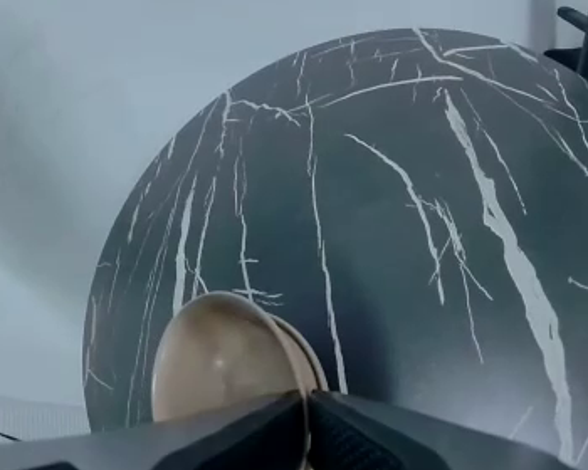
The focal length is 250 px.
Can you tell me whether the spot at (x=377, y=187) or the spot at (x=232, y=254) is closer to the camera? -> spot at (x=377, y=187)
which is nearer, the spot at (x=110, y=249) or the table near (x=437, y=208) -> table near (x=437, y=208)
From this vantage point, how far off is the spot at (x=225, y=156)? (in centimeters) -> 36.0
What is the distance between the camera and the spot at (x=528, y=274)? (in centimeters) -> 13.3
Would you say the spot at (x=355, y=136) sits under 20 cm away from the camera? -> no
